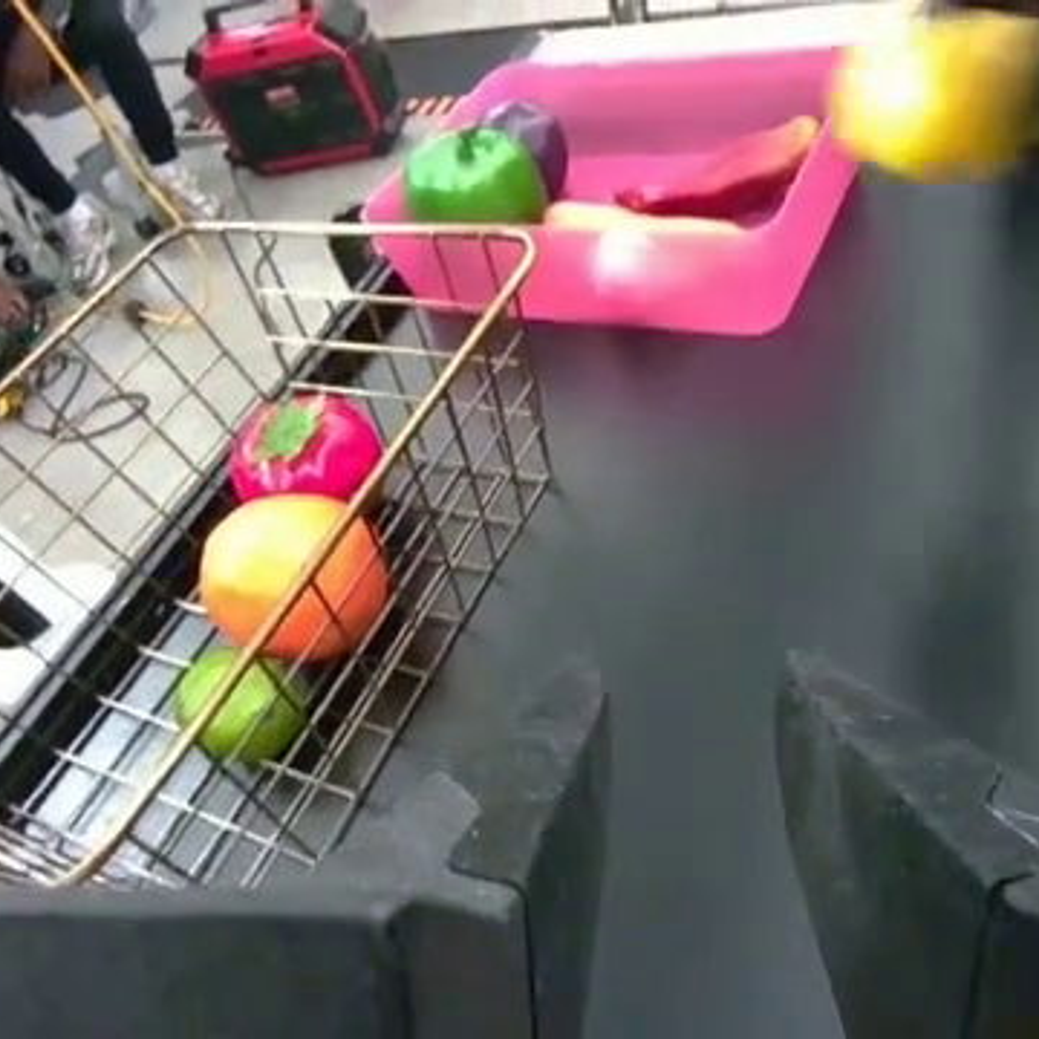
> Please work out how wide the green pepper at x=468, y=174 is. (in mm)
78 millimeters
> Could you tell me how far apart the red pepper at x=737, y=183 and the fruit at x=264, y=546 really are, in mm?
327 millimeters
